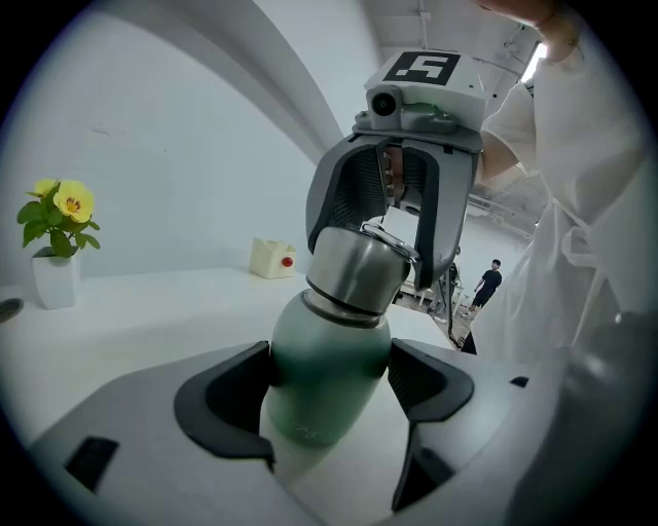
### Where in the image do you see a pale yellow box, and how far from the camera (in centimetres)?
[265, 256], 46 centimetres

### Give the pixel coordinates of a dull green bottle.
[324, 391]

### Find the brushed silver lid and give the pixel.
[355, 269]

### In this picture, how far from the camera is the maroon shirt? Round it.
No maroon shirt in this image

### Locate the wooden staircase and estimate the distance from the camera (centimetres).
Can't see any wooden staircase

